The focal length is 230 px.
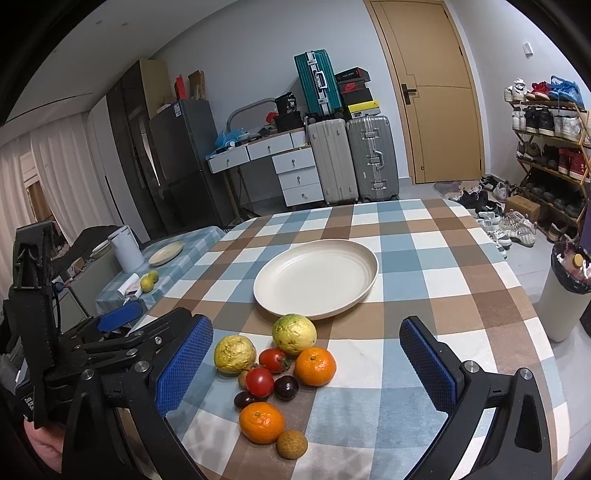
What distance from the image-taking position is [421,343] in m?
0.084

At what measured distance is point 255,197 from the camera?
8.359 feet

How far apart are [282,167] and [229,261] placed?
1601 millimetres

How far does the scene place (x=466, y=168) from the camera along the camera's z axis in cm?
205.5

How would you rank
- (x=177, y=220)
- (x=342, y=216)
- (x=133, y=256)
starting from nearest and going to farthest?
(x=342, y=216)
(x=133, y=256)
(x=177, y=220)

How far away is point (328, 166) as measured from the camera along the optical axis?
1844 mm

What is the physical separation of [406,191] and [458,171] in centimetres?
79.6

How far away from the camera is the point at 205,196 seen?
84.86 inches

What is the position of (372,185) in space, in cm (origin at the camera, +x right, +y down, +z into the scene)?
(57.1, -59.8, 183.9)

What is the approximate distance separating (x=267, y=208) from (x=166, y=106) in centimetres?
172.2

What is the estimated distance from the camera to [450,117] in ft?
5.927

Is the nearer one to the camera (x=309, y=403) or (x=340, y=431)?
(x=340, y=431)

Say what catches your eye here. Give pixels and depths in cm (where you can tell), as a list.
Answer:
- empty cream plate [316, 283]: 36.7 cm
- bin [565, 292]

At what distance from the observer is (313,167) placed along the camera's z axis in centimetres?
187.2

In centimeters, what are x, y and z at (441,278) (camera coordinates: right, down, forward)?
(20.6, 3.6, 30.1)

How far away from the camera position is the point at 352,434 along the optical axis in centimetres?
15.6

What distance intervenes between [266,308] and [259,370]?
0.109 metres

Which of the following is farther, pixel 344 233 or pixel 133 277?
pixel 133 277
